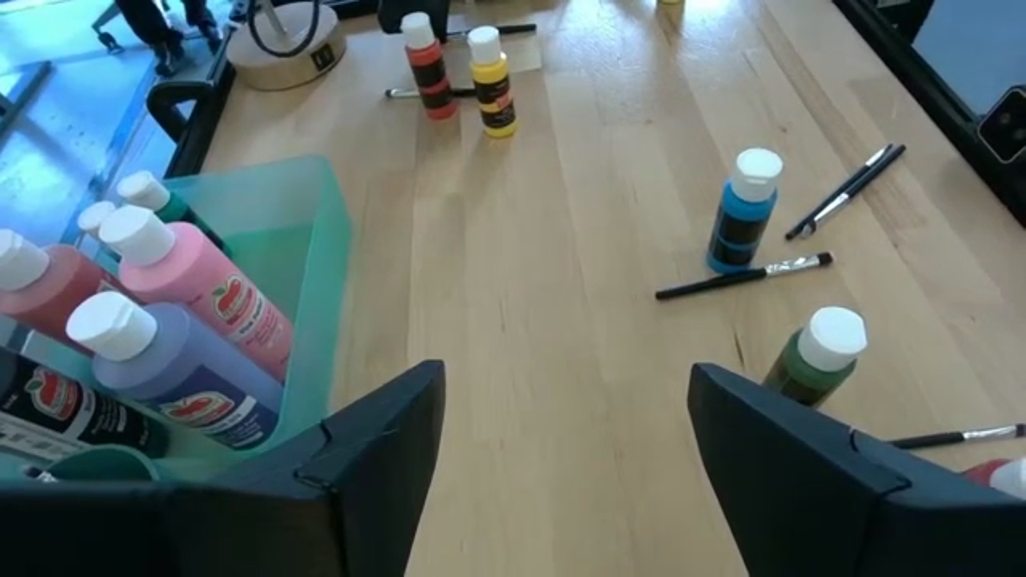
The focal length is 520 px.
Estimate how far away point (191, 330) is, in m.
0.26
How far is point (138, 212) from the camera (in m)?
0.28
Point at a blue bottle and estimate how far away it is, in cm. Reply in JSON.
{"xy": [743, 209], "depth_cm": 34.0}
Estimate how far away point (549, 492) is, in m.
0.33
